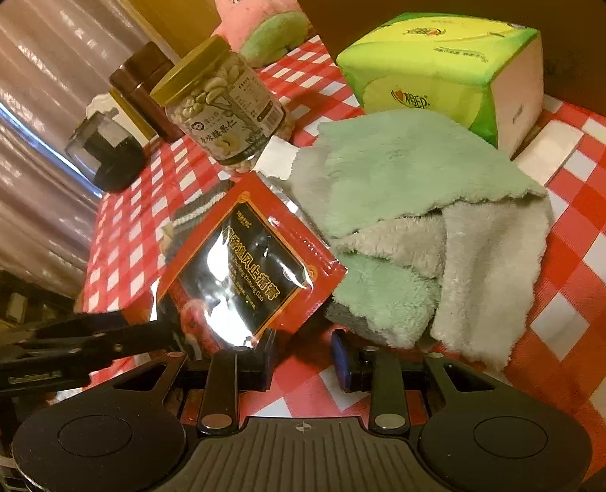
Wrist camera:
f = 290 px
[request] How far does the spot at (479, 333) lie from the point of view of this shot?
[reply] Looks like 11.3cm.
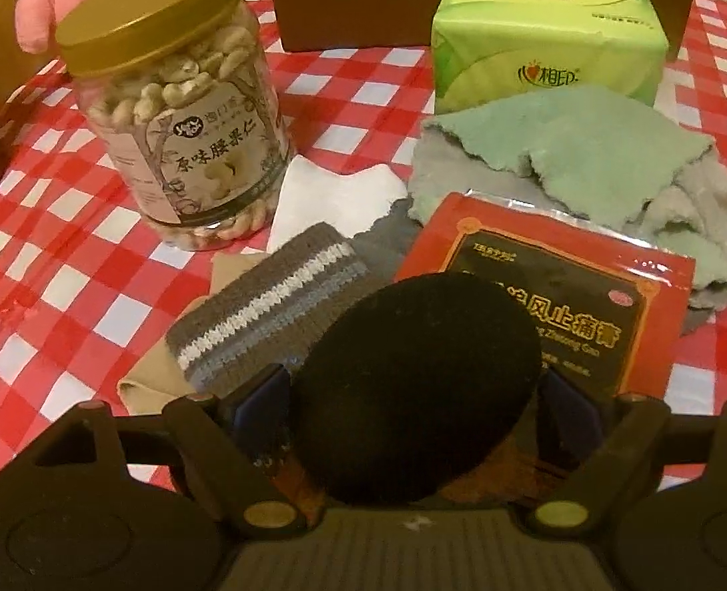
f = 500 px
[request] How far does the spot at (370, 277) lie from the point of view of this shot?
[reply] Looks like 19.2cm.
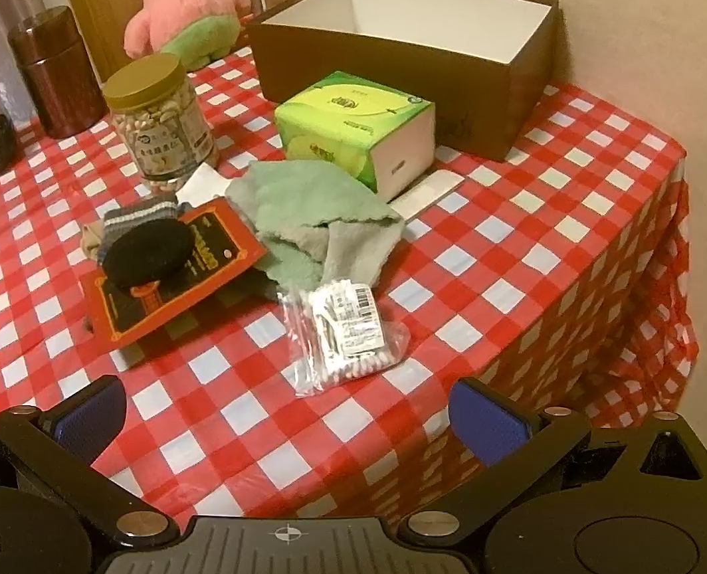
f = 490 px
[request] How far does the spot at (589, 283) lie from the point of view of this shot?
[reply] Looks like 43.2cm.
